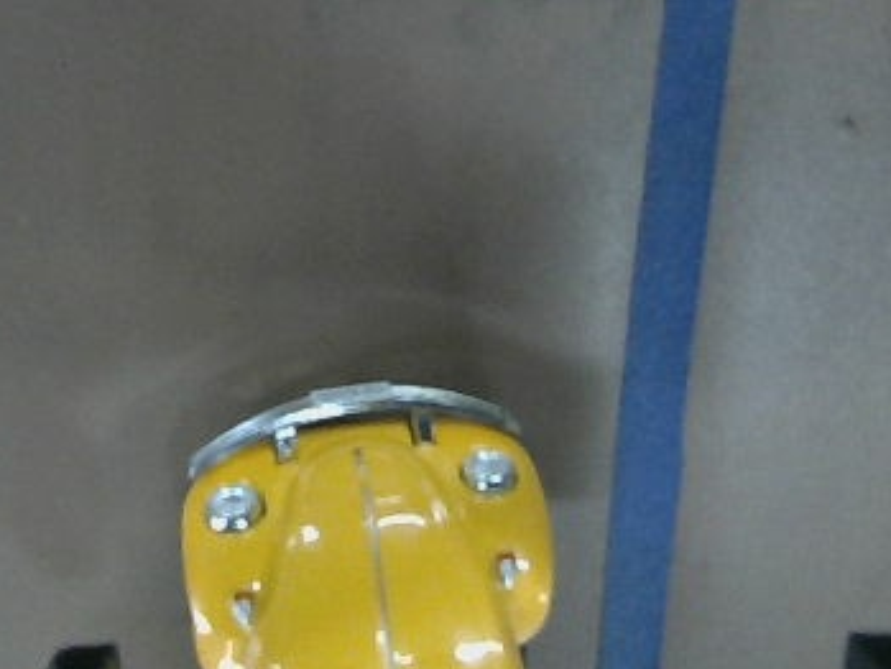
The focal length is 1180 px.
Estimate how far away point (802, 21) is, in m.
0.161
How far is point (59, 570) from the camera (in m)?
0.166
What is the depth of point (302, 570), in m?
0.145
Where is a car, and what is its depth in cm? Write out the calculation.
Position in the image: (366, 524)
Edge pixels: (194, 638), (548, 612)
Span in the image = sqrt((548 - 194)^2 + (638 - 612)^2) = 355 px
True span ≈ 4.6 cm
Depth = focal length * true span / span in the image = 1180 * 4.6 / 355 = 15.3 cm
